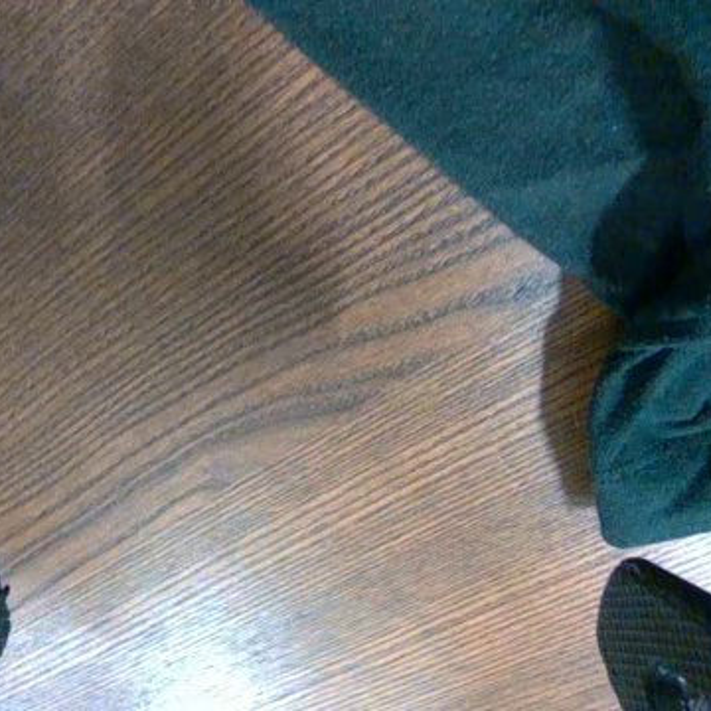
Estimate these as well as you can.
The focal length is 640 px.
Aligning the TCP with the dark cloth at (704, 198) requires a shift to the right.
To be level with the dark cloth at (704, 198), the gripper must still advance 5 centimetres.
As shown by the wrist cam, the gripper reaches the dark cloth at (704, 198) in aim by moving up.
